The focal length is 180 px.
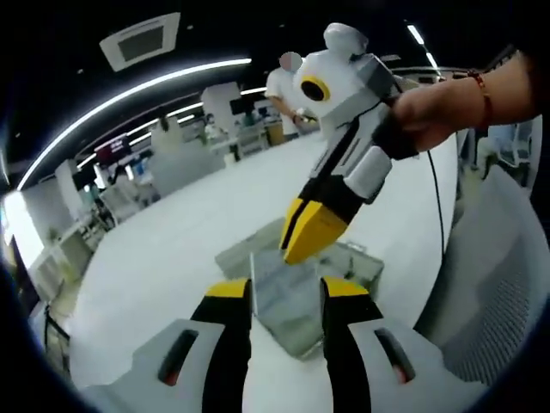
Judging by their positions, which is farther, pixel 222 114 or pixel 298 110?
pixel 222 114

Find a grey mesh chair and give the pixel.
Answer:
(503, 284)

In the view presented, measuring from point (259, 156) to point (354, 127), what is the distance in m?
1.102

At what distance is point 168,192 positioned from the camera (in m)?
1.035

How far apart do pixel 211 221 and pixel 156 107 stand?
5.127m

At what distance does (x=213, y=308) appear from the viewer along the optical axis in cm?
7.0

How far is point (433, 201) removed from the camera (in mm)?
334

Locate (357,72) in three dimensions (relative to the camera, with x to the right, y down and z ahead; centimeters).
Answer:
(5.3, -9.2, 9.9)

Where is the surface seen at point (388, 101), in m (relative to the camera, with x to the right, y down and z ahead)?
(0.081, -0.077, 0.109)

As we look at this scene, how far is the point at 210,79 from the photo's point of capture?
381.8cm

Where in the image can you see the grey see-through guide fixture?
(361, 262)

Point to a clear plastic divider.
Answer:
[284, 301]

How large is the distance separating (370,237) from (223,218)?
1.330 feet

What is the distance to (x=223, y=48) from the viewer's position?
2.580 m

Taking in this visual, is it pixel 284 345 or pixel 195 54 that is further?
pixel 195 54

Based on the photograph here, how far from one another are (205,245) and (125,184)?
1.996 m

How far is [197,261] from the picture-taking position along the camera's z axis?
1.233 ft

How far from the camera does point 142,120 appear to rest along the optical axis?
11.478ft

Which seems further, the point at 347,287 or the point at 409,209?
the point at 409,209

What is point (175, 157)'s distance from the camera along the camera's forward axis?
106.6cm
